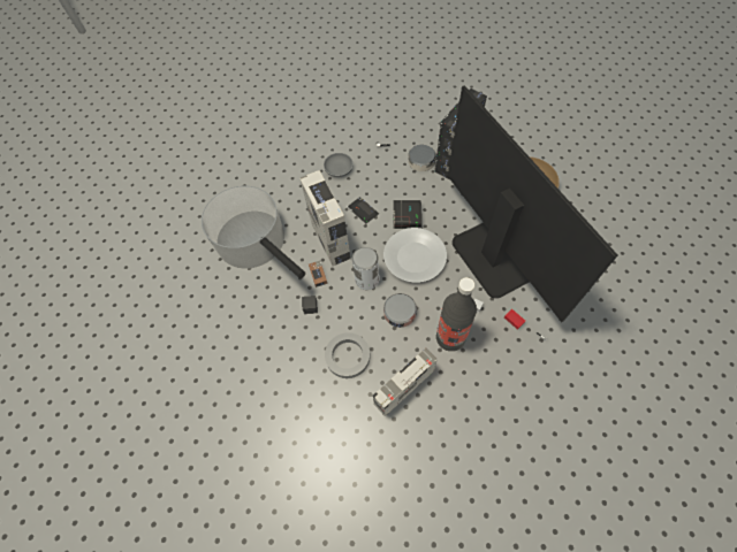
Q1. What is the depth value of the card at (363, 211)?
A1. 1423mm.

Q2. Report the depth difference of the spot at pixel (425, 128) with respect to the monitor at (519, 217).
A2. 451mm.

Q3. The bottle at (456, 317) and the can at (400, 309): which is further from the camera?
A3. The can.

Q4. How far off is the spot at pixel (405, 376) from whoever took this picture?
A4. 1093mm.

Q5. I'd like the distance from the camera to the spot at pixel (511, 12).
A5. 1827mm.

Q6. Estimate the distance between the camera and the spot at pixel (514, 176).
A6. 1061mm.

Q7. i need the depth for the spot at pixel (247, 475)
A7. 1098mm.

Q8. How far does the camera sit from the spot at pixel (469, 500)?
A8. 1052mm.

